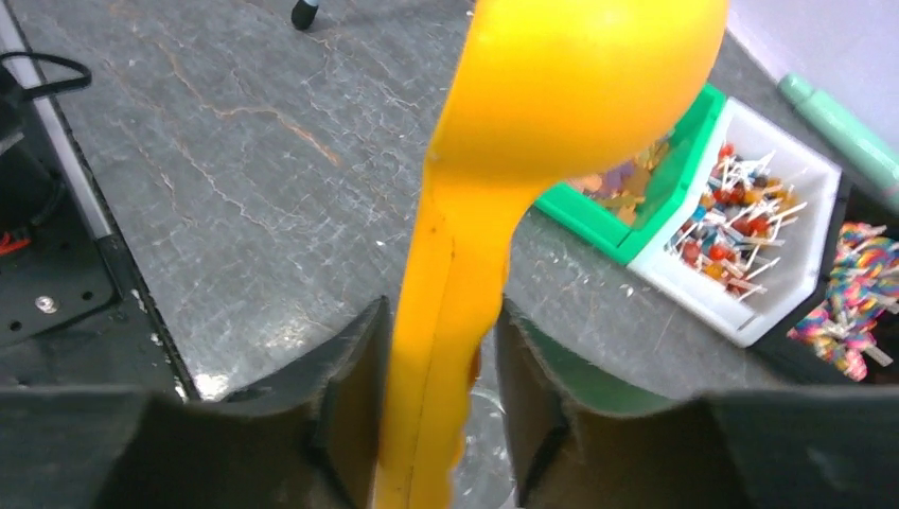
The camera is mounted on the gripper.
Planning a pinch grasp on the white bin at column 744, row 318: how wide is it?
Width-wise, the white bin at column 744, row 318 comes in at 0.121 m.
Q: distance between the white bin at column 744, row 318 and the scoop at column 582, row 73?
The scoop at column 582, row 73 lies at a distance from the white bin at column 744, row 318 of about 0.372 m.
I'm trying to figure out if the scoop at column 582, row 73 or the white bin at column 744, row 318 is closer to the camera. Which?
Looking at the scoop at column 582, row 73 and the white bin at column 744, row 318, the camera sits closer to the scoop.
